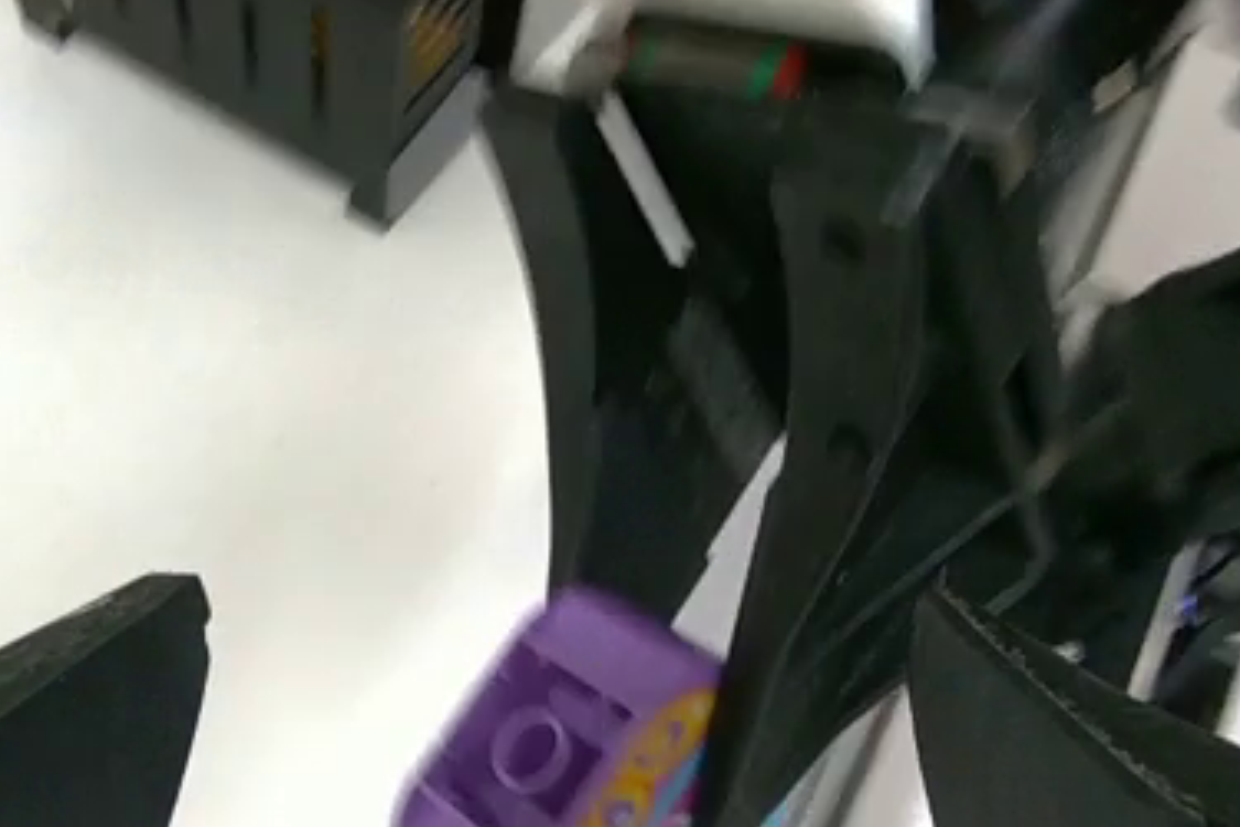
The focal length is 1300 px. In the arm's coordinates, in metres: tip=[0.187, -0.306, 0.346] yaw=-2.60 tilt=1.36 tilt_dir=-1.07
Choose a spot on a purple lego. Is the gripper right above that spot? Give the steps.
Purple lego: pixel (547, 772)
Going straight down, the gripper lands at: (483, 769)
Error right in the image ≈ 0.010 m
Error up in the image ≈ -0.001 m
Image right, in the arm's axes = (cos(yaw), sin(yaw)) = (cos(-2.60), sin(-2.60)) = (-0.857, -0.516)
Image up, in the arm's axes = (-sin(yaw), cos(yaw)) = (0.516, -0.857)
Move = error right × image right + error up × image up = 0.010 × (-0.857, -0.516) + (-0.001) × (0.516, -0.857) = (-0.009, -0.004) m
Target = tip + move = (0.187, -0.306) + (-0.009, -0.004) = (0.178, -0.310) m
Length of the move = √((-0.009)² + (-0.004)²) = 0.010 m
Lined up (within 0.02 m)? 0.010 < 0.02, so yes
